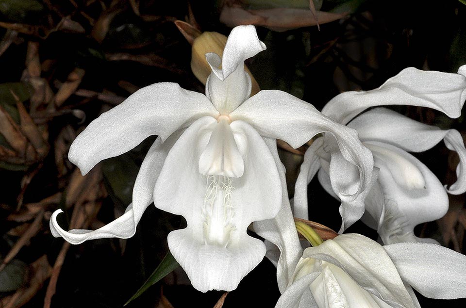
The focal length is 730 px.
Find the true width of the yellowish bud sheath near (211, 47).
A gripper closing on the yellowish bud sheath near (211, 47) needs an opening of about 0.5 in.

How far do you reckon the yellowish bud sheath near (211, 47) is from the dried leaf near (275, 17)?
A straight line from the yellowish bud sheath near (211, 47) to the dried leaf near (275, 17) would be 0.7 in long.

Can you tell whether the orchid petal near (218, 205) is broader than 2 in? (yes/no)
No.

